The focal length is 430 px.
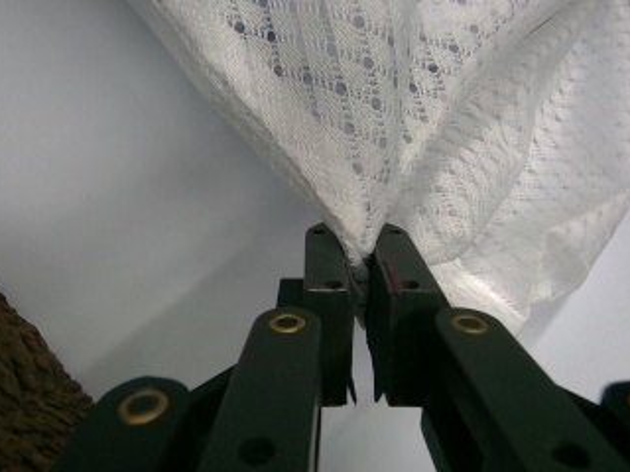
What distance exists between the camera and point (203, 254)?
13.6 cm

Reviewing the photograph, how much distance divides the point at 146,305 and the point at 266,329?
7.3 cm

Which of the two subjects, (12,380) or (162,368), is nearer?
(12,380)

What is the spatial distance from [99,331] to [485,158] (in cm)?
12.6

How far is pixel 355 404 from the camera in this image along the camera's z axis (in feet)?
0.431

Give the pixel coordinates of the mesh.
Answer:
[445,118]

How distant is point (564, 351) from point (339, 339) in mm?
119

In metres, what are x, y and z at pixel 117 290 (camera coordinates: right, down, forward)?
(-0.059, 0.016, 0.127)

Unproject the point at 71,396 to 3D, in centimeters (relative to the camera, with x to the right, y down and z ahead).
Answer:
(-6.2, 4.1, 10.8)

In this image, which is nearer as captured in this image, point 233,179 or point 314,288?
point 314,288

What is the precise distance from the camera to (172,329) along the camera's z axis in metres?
0.127

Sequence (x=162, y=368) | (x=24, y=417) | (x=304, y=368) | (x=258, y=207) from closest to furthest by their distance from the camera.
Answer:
(x=304, y=368)
(x=24, y=417)
(x=162, y=368)
(x=258, y=207)

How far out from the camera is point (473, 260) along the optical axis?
131 millimetres

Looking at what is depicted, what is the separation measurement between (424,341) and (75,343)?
0.098 metres

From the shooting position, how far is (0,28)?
0.142 meters

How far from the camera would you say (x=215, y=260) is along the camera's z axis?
5.37 inches

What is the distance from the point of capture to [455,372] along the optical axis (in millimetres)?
62

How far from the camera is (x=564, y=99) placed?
162mm
